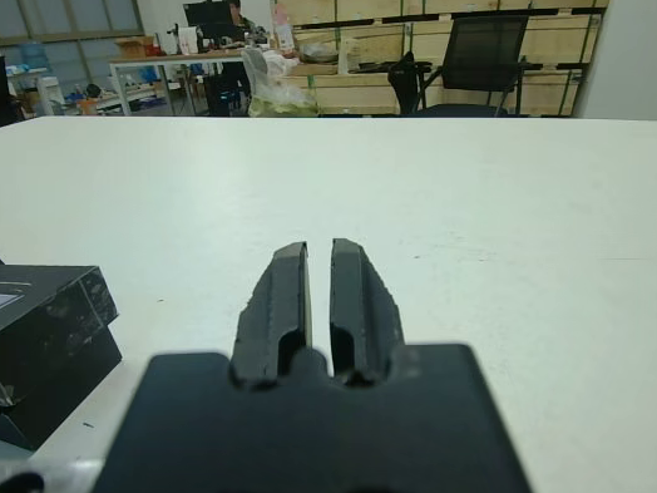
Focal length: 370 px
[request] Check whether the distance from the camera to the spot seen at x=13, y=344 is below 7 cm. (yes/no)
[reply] no
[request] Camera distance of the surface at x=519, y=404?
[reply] 14 cm
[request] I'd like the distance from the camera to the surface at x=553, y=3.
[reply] 210 cm
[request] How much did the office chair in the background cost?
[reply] I can't tell the chair's price from the photo.
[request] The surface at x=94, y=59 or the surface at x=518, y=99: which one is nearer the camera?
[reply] the surface at x=518, y=99
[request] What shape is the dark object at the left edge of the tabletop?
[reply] It is boxy, with flat sides and straight edges.
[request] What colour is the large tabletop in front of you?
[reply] White
